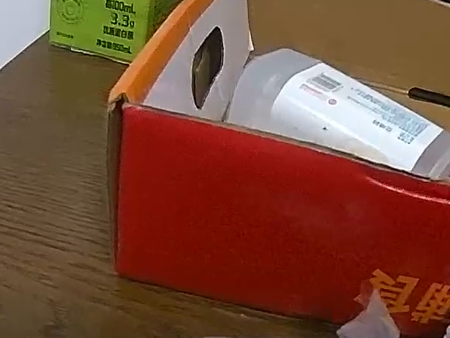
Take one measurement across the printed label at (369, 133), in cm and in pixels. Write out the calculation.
Actual size ≈ 5.4 cm
Endpoints: (283, 88), (418, 158)
Size in pixels = sqrt((418 - 283)^2 + (158 - 88)^2) = 152 px
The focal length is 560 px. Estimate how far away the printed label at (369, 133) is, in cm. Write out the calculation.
Distance = focal length * actual size / size in pixels = 560 * 5.4 / 152 = 19.9 cm
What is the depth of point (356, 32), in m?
0.360
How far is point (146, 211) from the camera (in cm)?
17.3
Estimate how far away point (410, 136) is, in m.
0.190
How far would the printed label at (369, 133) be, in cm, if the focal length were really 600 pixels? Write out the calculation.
Distance = focal length * actual size / size in pixels = 600 * 5.4 / 152 = 21.3 cm
